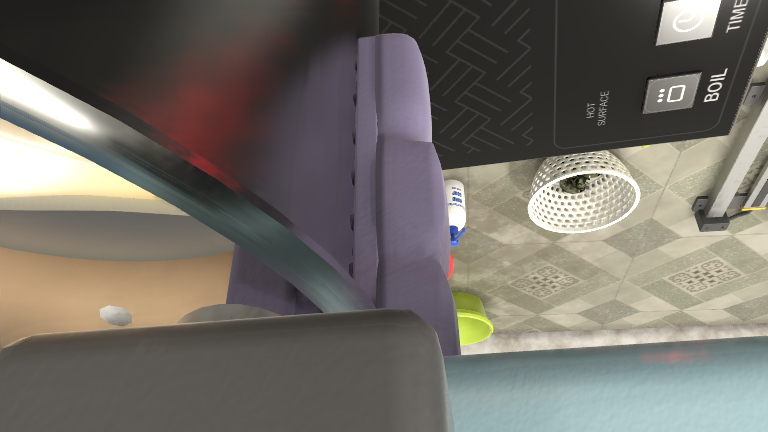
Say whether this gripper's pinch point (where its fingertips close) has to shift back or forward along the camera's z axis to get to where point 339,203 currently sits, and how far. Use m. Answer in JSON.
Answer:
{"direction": "back", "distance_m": 0.031}

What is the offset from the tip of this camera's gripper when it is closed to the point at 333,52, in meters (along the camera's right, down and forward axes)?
(-0.001, 0.001, -0.019)

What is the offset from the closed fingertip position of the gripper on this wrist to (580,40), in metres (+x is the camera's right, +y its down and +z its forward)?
(0.073, -0.031, 0.084)

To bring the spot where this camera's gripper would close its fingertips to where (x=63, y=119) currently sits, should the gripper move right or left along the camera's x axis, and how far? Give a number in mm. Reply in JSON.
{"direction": "left", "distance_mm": 17}

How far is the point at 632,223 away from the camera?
1738mm

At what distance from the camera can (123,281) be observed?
210 mm

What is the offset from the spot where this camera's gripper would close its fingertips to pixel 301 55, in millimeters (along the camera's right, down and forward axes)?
(-4, 5, -31)

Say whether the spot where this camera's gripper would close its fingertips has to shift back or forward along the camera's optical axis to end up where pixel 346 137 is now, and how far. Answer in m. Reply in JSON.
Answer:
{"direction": "back", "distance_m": 0.022}

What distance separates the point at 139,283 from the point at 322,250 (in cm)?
16.6

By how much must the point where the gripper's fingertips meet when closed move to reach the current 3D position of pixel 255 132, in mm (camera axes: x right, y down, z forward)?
(-8, 18, -47)

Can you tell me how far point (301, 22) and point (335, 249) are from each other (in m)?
0.034

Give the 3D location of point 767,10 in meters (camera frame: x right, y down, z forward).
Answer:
(0.121, -0.065, 0.188)

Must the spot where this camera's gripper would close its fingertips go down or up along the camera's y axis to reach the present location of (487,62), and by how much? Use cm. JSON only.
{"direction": "up", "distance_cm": 2.6}

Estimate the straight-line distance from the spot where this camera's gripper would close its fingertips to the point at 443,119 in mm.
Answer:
121

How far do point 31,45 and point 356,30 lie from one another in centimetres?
7.0

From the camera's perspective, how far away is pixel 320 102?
8.6 cm

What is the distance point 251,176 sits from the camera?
2.57 inches

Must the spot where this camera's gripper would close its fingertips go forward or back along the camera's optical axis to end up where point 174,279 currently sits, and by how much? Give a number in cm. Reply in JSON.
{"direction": "forward", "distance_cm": 9.3}

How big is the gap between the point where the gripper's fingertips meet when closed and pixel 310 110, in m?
0.036

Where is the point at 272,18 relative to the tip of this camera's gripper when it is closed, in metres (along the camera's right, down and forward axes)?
(-0.008, 0.001, -0.036)
